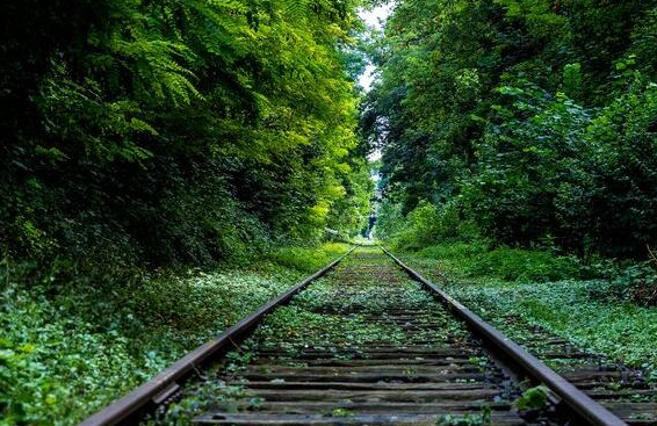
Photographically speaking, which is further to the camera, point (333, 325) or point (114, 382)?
point (333, 325)

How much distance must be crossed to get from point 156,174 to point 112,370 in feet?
27.0

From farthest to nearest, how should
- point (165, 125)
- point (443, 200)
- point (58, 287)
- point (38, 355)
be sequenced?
1. point (443, 200)
2. point (165, 125)
3. point (58, 287)
4. point (38, 355)

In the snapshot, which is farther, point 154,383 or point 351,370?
point 351,370

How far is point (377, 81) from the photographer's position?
4095 centimetres

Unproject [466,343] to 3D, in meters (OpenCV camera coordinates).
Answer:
(1.38, 1.30, 7.64)

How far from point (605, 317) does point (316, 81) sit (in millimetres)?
7164

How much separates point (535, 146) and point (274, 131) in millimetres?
5239

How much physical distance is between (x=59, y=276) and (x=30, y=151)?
5.18 ft

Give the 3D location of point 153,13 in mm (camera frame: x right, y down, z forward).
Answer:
(-1450, -1662, 6583)

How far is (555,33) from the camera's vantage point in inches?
771

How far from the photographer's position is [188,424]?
14.0 ft

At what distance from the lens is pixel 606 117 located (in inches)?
524

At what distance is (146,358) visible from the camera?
614 centimetres

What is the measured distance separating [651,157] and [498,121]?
1259cm

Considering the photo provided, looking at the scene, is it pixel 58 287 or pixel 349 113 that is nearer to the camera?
pixel 58 287

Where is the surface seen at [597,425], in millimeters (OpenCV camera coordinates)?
(1316, 1040, 3695)

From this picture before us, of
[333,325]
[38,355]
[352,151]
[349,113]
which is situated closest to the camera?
[38,355]

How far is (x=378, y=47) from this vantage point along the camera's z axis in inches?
1582

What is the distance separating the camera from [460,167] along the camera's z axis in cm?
2886

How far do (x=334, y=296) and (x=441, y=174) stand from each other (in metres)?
22.0

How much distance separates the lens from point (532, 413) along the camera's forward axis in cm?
456

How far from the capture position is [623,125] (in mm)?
12951
